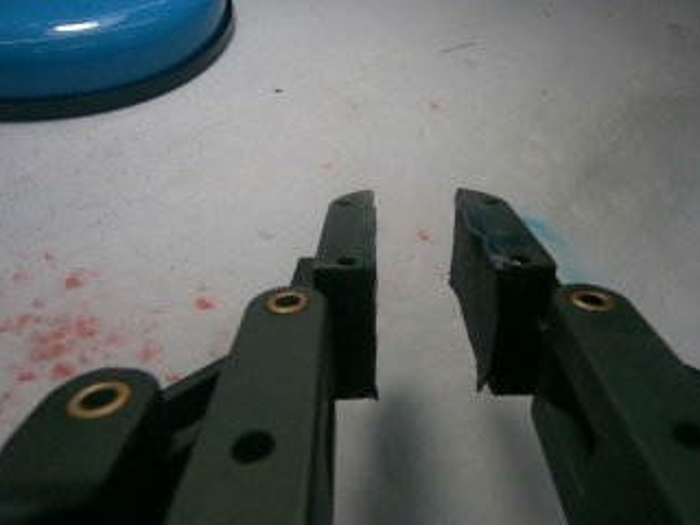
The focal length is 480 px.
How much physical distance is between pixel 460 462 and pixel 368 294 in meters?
0.062

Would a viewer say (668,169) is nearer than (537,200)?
No

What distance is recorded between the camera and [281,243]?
14.5cm

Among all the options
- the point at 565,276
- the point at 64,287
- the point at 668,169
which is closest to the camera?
the point at 64,287

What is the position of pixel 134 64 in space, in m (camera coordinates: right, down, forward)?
(-0.072, -0.066, 0.165)

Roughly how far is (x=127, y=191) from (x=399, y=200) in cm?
8.5

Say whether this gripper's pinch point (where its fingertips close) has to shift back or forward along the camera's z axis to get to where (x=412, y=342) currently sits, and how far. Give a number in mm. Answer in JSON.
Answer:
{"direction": "forward", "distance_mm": 24}

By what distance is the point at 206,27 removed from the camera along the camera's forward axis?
186mm

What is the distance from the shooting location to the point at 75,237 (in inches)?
5.39

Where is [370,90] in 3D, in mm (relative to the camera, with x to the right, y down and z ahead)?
(9, -71, 196)

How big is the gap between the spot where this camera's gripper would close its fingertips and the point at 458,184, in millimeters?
73

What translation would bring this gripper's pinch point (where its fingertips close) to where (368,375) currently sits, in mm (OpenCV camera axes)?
(-11, 24, -25)

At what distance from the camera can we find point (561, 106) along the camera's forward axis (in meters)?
0.211

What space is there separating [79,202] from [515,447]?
0.139 metres

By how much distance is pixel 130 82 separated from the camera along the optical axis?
0.547 ft

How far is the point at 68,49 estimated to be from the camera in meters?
0.153

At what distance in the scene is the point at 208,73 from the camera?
7.40 inches

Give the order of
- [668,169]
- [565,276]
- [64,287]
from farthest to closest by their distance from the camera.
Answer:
[668,169] → [565,276] → [64,287]

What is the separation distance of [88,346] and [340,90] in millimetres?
131

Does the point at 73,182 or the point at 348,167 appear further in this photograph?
the point at 348,167

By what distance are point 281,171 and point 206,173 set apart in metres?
0.024

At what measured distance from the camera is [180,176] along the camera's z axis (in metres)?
0.155

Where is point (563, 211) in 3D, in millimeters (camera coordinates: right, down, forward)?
(80, -19, 170)

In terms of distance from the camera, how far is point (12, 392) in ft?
0.366

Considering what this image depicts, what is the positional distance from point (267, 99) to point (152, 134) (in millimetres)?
44

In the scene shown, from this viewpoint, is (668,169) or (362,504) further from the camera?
(668,169)

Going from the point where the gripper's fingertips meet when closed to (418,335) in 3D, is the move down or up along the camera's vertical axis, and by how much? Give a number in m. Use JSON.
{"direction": "down", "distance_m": 0.025}
